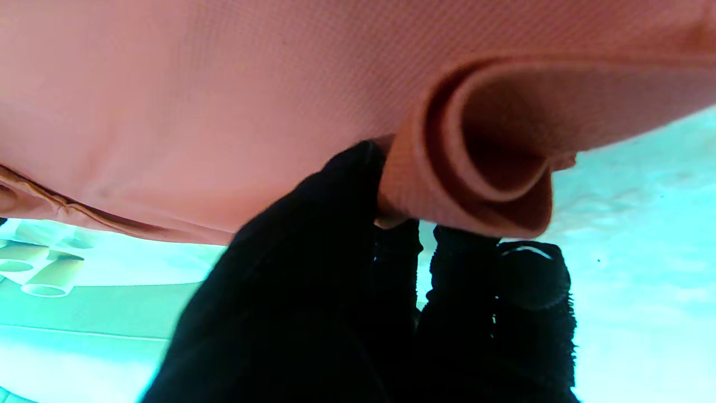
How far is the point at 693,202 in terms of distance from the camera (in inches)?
3.84

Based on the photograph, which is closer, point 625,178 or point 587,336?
point 625,178

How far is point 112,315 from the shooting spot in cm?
37.0

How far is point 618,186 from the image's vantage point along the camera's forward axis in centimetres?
10.0

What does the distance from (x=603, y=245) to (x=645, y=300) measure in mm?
64

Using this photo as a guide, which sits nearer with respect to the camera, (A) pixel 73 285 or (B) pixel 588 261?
(B) pixel 588 261

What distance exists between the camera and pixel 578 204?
0.112 m

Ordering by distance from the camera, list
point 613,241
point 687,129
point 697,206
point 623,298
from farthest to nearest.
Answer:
point 623,298 → point 613,241 → point 697,206 → point 687,129

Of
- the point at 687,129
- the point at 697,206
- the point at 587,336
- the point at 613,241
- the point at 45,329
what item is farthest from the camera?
the point at 45,329

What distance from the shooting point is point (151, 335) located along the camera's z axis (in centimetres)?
33.0

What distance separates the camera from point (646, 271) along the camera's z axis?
0.136 m

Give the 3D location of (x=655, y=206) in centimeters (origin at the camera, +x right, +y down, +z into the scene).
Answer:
(10.0, 0.0, 10.3)

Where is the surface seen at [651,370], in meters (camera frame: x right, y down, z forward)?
(0.208, 0.118, 0.216)

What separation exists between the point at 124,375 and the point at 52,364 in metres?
0.118

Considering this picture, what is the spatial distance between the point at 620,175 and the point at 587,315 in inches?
5.38

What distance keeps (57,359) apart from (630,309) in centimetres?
55.2

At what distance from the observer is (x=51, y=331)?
0.377m

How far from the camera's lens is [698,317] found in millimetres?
158

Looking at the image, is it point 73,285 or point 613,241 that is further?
point 73,285

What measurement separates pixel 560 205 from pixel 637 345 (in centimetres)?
17.4

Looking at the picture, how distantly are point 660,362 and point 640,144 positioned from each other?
21.8 centimetres

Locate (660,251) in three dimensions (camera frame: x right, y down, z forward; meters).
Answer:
(0.121, 0.018, 0.122)

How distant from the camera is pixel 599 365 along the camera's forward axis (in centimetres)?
23.3
